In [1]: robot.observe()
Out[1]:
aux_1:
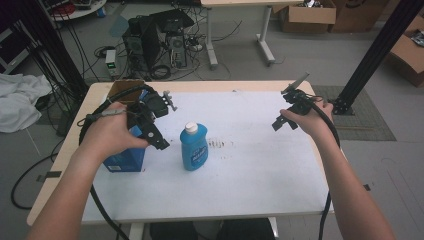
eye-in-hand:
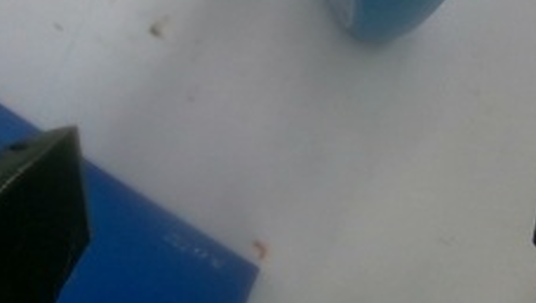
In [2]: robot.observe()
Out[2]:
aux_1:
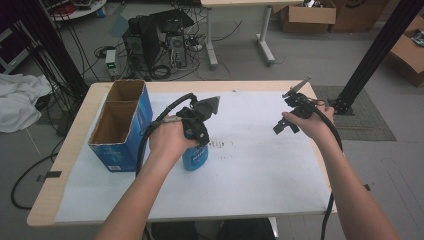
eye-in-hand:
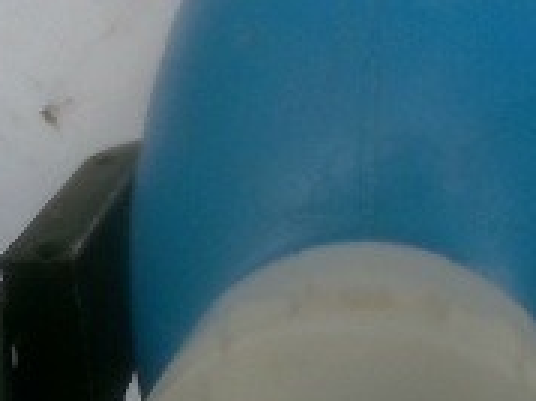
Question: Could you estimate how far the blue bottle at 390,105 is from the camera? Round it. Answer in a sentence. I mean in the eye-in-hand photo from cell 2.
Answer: The distance from the camera to the blue bottle at 390,105 is 7cm.

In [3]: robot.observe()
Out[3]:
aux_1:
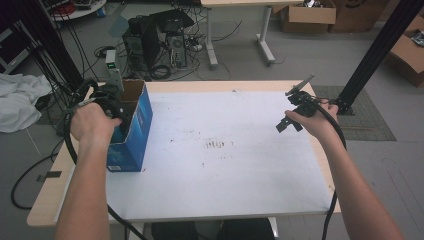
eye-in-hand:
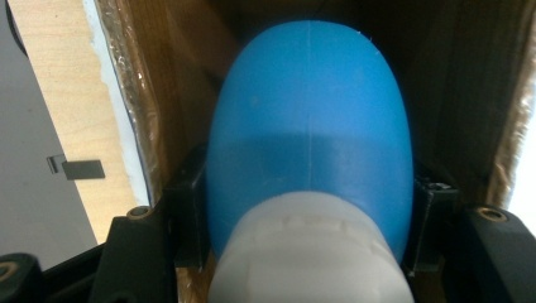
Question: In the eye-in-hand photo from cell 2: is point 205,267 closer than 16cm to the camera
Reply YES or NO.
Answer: YES

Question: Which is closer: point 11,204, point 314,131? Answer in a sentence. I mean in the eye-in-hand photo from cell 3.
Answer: Between point 11,204 and point 314,131, the one that comes first in depth is point 314,131.

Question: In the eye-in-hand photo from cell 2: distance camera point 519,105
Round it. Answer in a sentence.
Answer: From where the picture was taken, point 519,105 is about 7cm away.

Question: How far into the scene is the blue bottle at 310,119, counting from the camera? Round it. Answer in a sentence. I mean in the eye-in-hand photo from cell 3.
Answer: From the lens, the blue bottle at 310,119 is about 7cm away.

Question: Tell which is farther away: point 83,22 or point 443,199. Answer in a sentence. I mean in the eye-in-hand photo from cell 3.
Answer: In terms of distance to the camera, between point 83,22 and point 443,199 the larger belongs to point 83,22.

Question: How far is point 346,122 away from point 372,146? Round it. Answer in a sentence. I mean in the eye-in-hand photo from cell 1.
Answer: A straight line from point 346,122 to point 372,146 would be 2cm long.

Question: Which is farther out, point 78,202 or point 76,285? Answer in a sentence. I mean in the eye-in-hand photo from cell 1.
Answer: Depth comparison of point 78,202 and point 76,285: the farther is point 76,285.

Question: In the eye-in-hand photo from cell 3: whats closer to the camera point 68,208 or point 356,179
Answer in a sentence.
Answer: Of the two, point 68,208 and point 356,179, the one nearest the camera is point 356,179.

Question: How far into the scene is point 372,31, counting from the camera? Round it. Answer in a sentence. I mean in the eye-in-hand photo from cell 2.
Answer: The estimated depth of point 372,31 from the camera is 7cm.

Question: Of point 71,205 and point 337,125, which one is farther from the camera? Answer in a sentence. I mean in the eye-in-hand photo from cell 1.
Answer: Of the two, point 337,125 and point 71,205, the farther is point 337,125.

